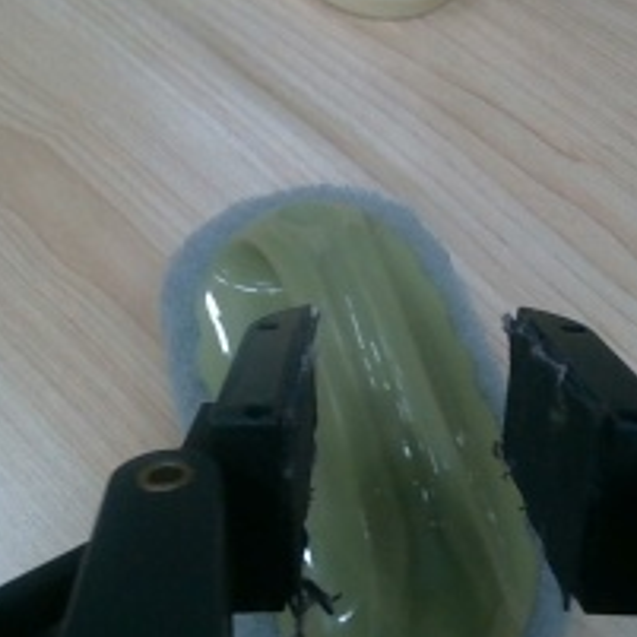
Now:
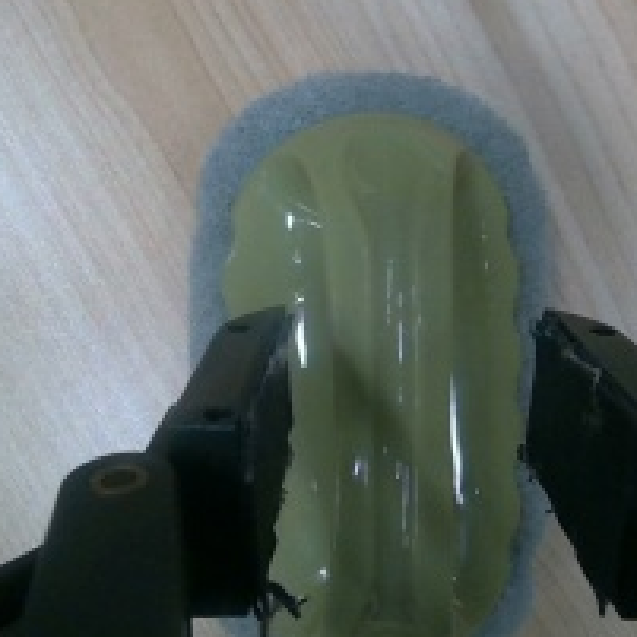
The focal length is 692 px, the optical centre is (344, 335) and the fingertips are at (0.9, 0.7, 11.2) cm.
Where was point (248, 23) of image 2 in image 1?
[174, 201]
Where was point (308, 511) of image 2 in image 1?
[331, 527]
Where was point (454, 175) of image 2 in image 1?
[368, 227]
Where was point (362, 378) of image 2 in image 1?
[352, 400]
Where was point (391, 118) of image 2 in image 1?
[310, 203]
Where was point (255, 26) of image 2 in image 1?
[179, 202]
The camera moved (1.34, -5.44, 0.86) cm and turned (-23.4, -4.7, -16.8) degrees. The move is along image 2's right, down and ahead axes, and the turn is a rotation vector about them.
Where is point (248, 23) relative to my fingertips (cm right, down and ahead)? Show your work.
Same point in image 1: (174, 201)
Lens distortion: small
With the camera's turn undone = (174, 201) rotated by (23.4, 4.7, 16.8) degrees = (306, -176)
Parallax in y = -176 − 23 = -199 px
Pixels from centre = -176 − 335 = -511 px
Depth = (focal length × move down − pixels from centre × move ahead) / parallax = (692 × (-5.44) − (-511) × 0.86) / (-199) = (-3764.48 − (-439.46)) / (-199) = -3325.02 / (-199) = 16.7 cm
Right of the camera = (x − centre x) × depth / focal length = (248 − 344) × 16.7 / 692 = -2.3 cm
Down from the camera = (y − centre y) × depth / focal length = (23 − 335) × 16.7 / 692 = -7.5 cm
Offset = (right, down, depth) − fingertips = (-2.3, -7.5, 16.7) − (0.9, 0.7, 11.2) = (-3.2, -8.2, 5.5) cm
Would the fingertips close on that exact spot? no
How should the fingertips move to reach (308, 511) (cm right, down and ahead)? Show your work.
Same point in image 1: (331, 527)
Lens distortion: small
With the camera's turn undone = (331, 527) rotated by (23.4, 4.7, 16.8) degrees = (375, 240)
Parallax in y = 240 − 511 = -271 px
Pixels from centre = 240 − 335 = -95 px
Depth = (focal length × move down − pixels from centre × move ahead) / parallax = (692 × (-5.44) − (-95) × 0.86) / (-271) = (-3764.48 − (-81.7)) / (-271) = -3682.78 / (-271) = 13.6 cm
Right of the camera = (x − centre x) × depth / focal length = (308 − 344) × 13.6 / 692 = -0.7 cm
Down from the camera = (y − centre y) × depth / focal length = (511 − 335) × 13.6 / 692 = 3.5 cm
Offset = (right, down, depth) − fingertips = (-0.7, 3.5, 13.6) − (0.9, 0.7, 11.2) = (-1.6, 2.8, 2.4) cm
Would the fingertips close on that exact spot? no
